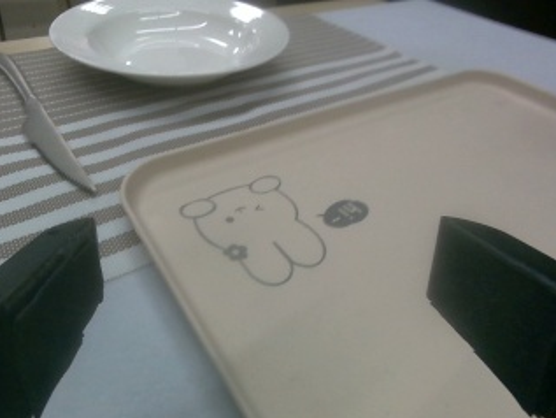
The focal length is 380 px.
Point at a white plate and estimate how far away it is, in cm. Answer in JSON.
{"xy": [162, 41], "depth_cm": 38.2}
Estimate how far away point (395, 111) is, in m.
0.316
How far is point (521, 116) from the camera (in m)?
0.328
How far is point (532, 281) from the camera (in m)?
0.066
